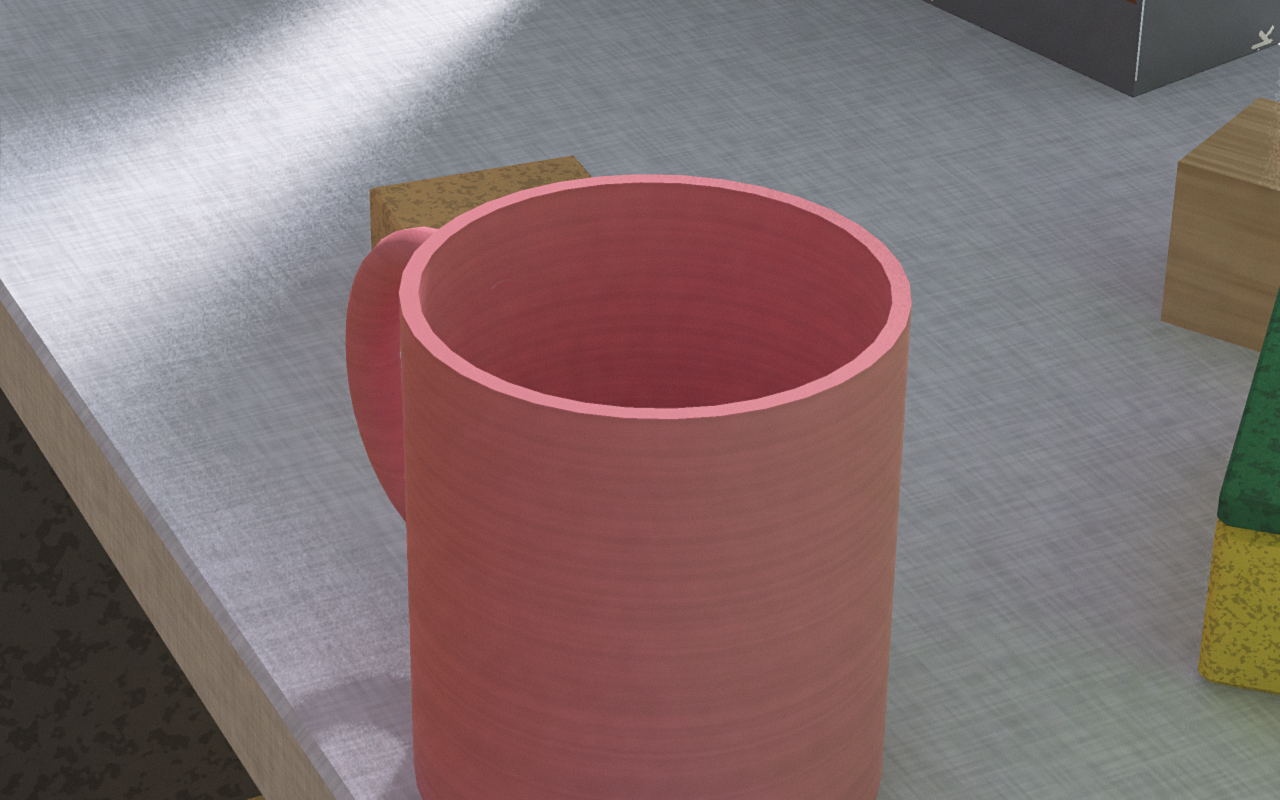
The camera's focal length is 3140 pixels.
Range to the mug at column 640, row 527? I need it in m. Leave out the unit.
0.468
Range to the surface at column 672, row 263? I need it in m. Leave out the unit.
0.532
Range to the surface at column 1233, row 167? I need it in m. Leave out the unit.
0.653
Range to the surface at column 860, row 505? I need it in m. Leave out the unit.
0.484
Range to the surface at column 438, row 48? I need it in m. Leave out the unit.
0.793
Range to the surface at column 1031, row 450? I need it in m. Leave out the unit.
0.628
